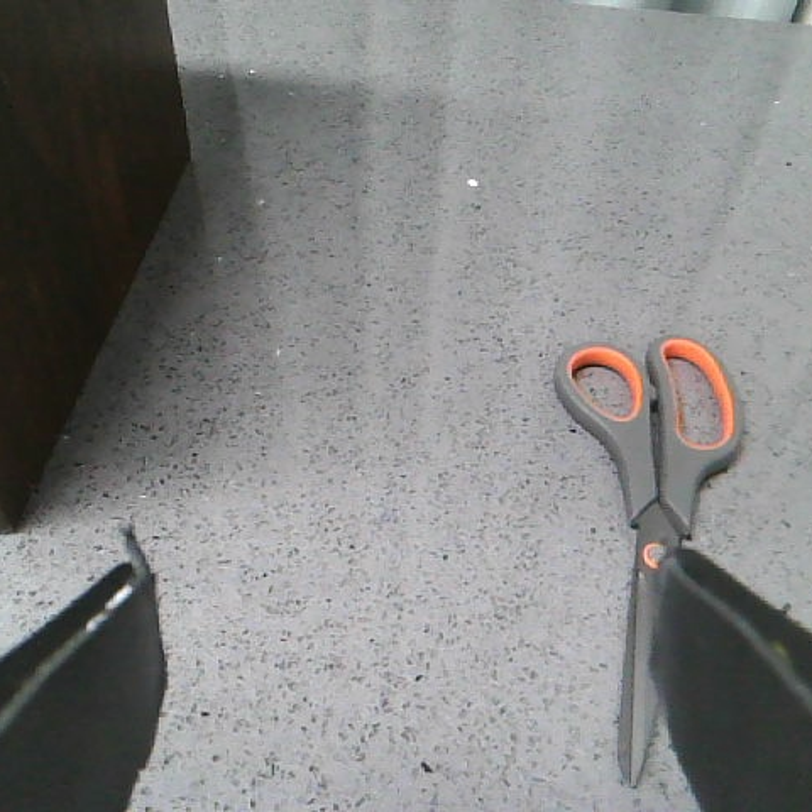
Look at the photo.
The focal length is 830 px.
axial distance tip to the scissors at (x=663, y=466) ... 19.9 centimeters
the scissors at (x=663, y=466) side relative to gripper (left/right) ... Right
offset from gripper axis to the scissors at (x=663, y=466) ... Right by 10.4 centimeters; down by 7.4 centimeters
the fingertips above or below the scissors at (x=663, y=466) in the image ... Below
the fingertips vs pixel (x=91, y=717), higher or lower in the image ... Higher
